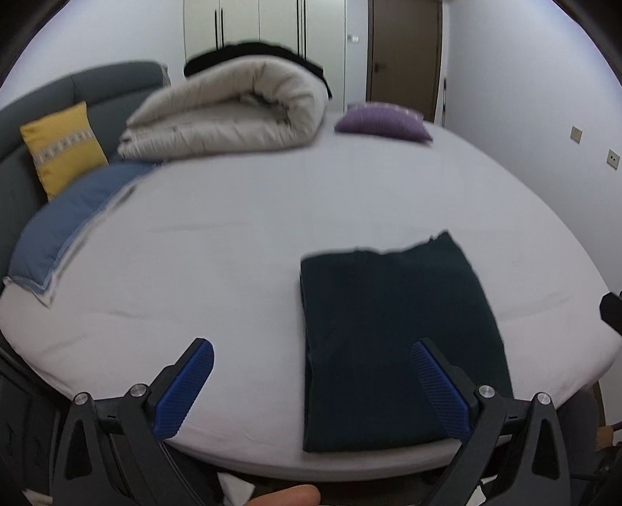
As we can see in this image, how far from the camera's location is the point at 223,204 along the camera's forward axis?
497 mm

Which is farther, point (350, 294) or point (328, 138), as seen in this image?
point (328, 138)

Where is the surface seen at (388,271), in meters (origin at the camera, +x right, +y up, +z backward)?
(0.105, -0.025, -0.318)

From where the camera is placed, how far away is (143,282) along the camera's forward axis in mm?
327

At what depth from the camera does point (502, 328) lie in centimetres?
24.7

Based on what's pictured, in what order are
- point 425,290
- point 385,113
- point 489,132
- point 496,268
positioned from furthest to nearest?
point 489,132 → point 385,113 → point 496,268 → point 425,290

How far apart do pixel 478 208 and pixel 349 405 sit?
538mm

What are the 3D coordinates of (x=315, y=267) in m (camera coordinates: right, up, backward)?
(0.006, -0.020, -0.327)

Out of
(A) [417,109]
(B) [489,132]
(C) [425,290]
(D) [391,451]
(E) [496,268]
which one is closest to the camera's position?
(D) [391,451]

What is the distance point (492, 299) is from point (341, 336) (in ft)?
0.81

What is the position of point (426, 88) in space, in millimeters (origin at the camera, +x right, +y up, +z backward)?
(1415, 2066, -2239)

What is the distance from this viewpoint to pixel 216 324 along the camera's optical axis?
0.27m

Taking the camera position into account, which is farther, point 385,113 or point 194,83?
point 385,113

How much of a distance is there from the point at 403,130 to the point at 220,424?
42.02 inches

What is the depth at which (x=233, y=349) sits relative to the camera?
9.83 inches

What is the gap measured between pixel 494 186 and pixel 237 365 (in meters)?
0.84

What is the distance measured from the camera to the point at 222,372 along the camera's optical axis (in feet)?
0.74

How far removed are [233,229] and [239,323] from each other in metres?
0.20

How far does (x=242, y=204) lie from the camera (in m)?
0.49

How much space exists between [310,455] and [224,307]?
0.680ft

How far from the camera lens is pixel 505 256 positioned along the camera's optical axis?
0.35 m

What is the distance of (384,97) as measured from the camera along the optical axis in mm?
2474

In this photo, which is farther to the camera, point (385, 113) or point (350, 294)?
point (385, 113)
